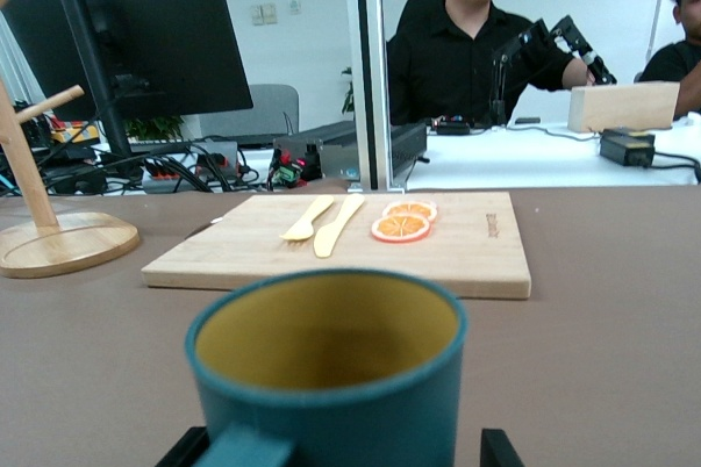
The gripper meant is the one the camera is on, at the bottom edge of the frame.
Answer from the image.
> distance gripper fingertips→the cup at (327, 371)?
3.1 centimetres
